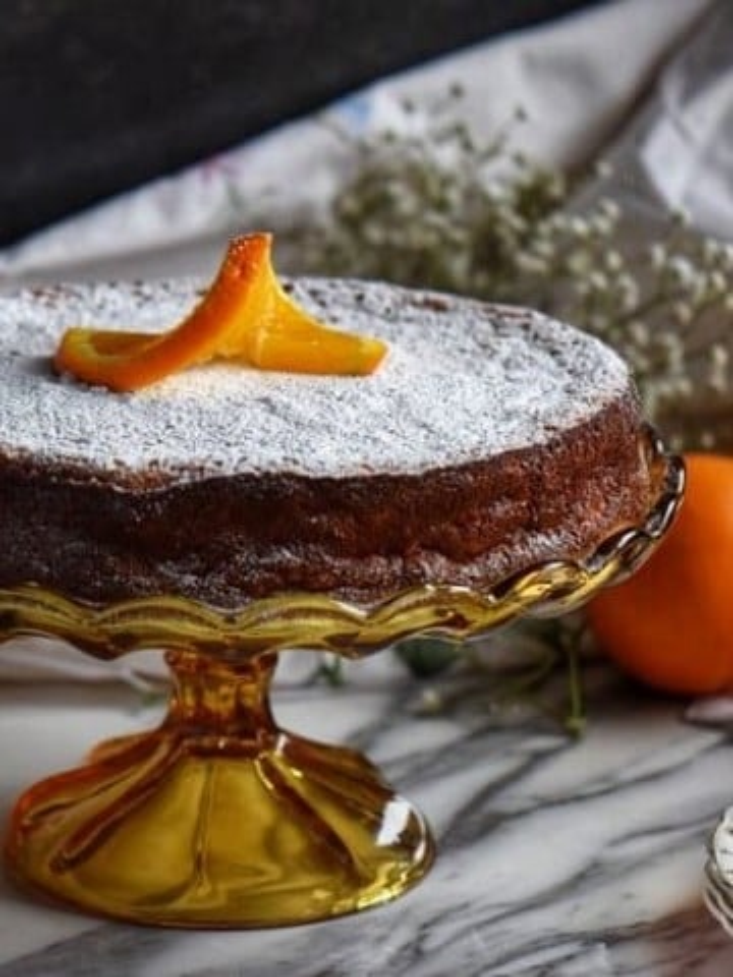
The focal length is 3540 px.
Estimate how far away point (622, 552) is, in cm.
88.1
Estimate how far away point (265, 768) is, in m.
0.953
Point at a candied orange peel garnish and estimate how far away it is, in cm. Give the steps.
Position in the image: (224, 332)
Edge pixels: (53, 357), (379, 340)
Apparent size = √((379 − 53)² + (357 − 340)²) = 326 px
True size ≈ 8.2 cm
Distance from the camera = focal length × true size ÷ apparent size = 3540 × 8.2 ÷ 326 = 89.0 cm
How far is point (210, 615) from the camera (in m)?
0.825
